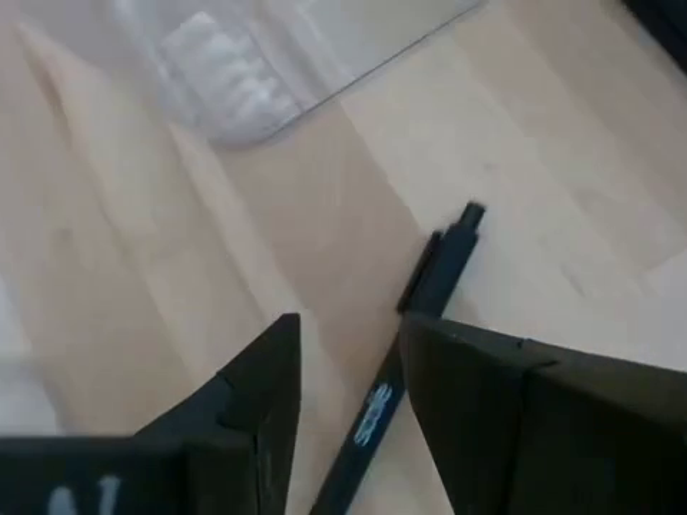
What distance is point x=258, y=126 from the camera at, in centimeters? 17.1 centimeters.
between point x=515, y=358 and point x=425, y=259 which is further from camera Point x=425, y=259.
Depth reading at point x=515, y=82, in centimeters? 16.3 centimeters.
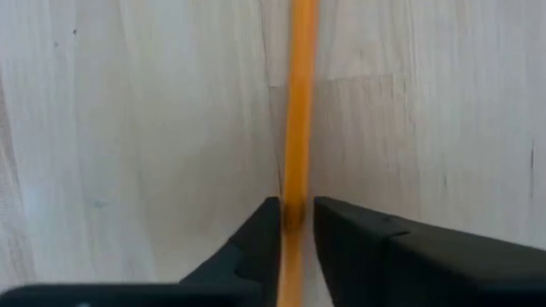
What distance is point x=503, y=128 from the camera at, in centimeters? 10.7 centimeters.
Depth reading at point x=195, y=25, in centimeters? 11.1 centimeters.
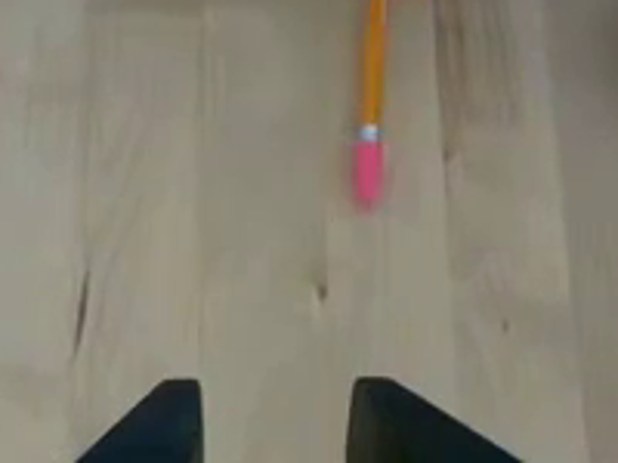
What distance is point x=446, y=54 from the camera at, in centimeters? 41.9 centimeters.
Depth reading at point x=427, y=84, in centimeters? 41.3 centimeters.
